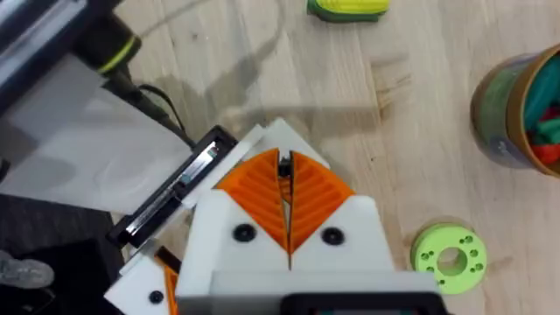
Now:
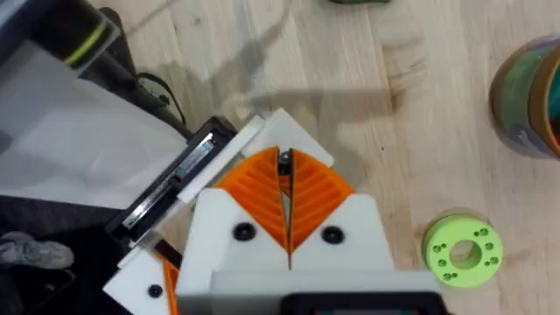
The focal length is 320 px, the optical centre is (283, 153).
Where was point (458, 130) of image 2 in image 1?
[442, 142]
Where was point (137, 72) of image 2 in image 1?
[137, 84]
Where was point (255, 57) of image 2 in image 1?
[250, 71]
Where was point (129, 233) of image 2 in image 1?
[132, 239]
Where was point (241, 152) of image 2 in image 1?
[241, 160]
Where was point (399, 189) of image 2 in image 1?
[388, 198]
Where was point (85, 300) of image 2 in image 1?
out of view
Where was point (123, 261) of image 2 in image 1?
[125, 267]
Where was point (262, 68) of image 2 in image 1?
[256, 82]
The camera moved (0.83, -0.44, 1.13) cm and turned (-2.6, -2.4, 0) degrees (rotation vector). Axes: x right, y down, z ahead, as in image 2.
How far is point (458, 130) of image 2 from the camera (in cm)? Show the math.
Match in image 1: (442, 142)
Lens distortion: small
With the camera's turn undone = (442, 142) rotated by (2.6, 2.4, 0) degrees = (460, 127)
Disparity in y = 127 - 130 = -3 px, too small to triangulate
Depth by eye ≈ 37.9 cm
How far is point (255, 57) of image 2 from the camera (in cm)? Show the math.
Match in image 1: (250, 71)
Lens distortion: small
With the camera's turn undone = (250, 71) rotated by (2.6, 2.4, 0) degrees = (263, 56)
Disparity in x = 263 - 255 = 8 px, too small to triangulate
Depth by eye ≈ 37.4 cm
